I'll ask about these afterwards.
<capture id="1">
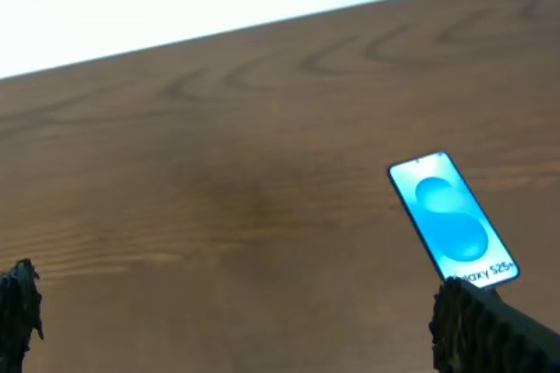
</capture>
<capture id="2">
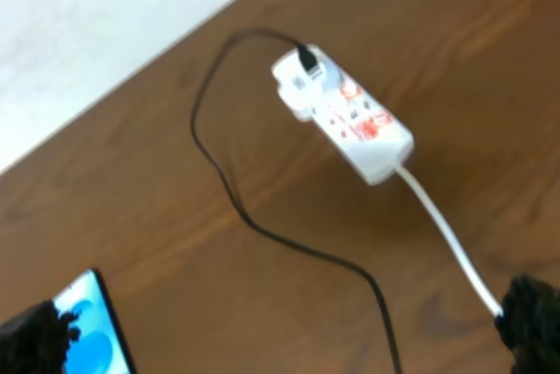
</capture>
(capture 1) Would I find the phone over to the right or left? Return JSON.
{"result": "right"}
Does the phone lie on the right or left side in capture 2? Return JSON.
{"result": "left"}
